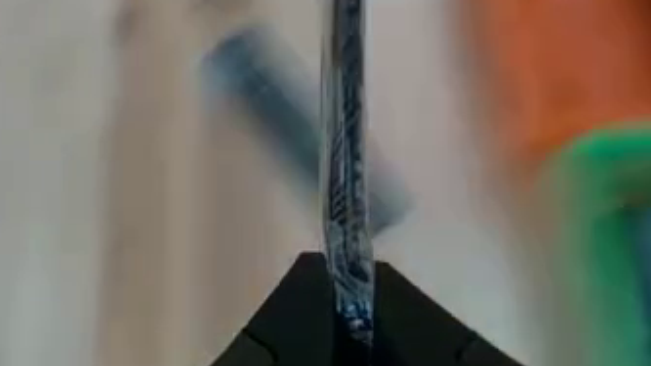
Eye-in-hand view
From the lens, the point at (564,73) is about twenty-nine centimetres away.
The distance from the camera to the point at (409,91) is thirty centimetres.
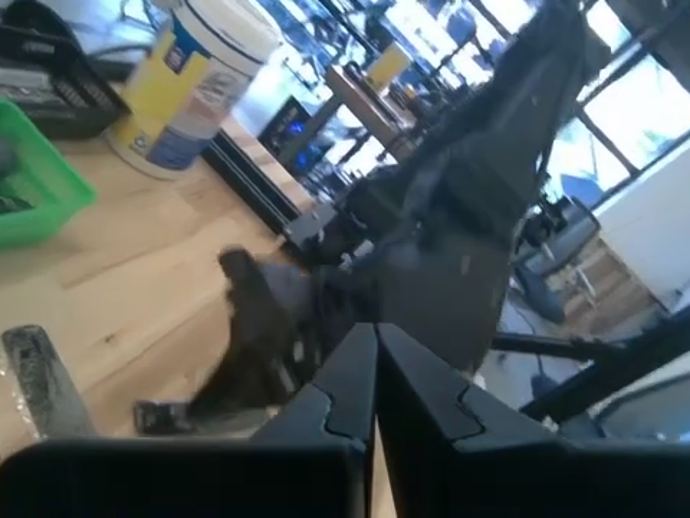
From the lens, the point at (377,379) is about eight centimetres away.
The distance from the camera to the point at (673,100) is three hundred seventy-five centimetres.
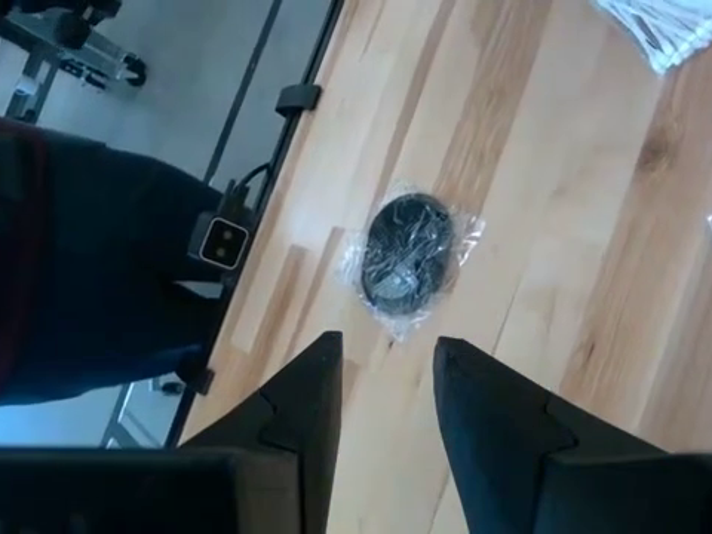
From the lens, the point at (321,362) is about nine centimetres away.
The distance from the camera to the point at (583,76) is thirty-three centimetres.
